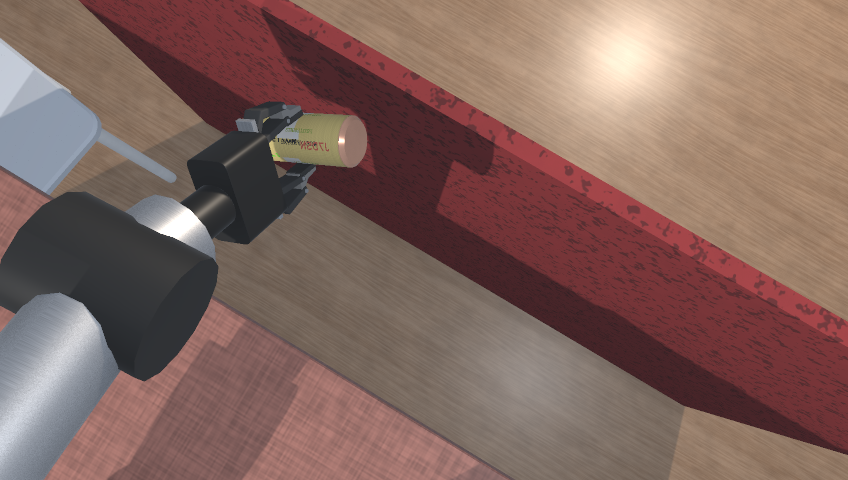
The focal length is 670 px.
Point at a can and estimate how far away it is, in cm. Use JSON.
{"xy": [321, 140], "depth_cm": 66.7}
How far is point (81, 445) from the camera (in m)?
0.86
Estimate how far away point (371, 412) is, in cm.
86.4
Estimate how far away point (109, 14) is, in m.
1.09
